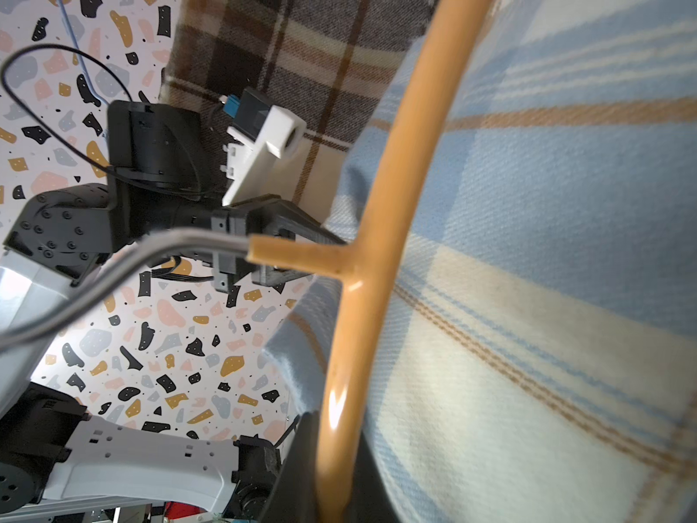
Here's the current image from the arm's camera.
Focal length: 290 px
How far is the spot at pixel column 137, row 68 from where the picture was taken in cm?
55.6 centimeters

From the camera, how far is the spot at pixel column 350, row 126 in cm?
29.9 centimeters

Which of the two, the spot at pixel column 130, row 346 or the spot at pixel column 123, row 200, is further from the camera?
the spot at pixel column 130, row 346

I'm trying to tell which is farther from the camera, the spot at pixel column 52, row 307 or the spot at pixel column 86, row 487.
the spot at pixel column 86, row 487

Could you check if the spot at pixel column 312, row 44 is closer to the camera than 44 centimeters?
yes

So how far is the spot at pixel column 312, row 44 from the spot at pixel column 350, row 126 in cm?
8.1 centimeters

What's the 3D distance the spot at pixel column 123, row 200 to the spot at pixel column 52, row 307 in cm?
11.4 centimeters

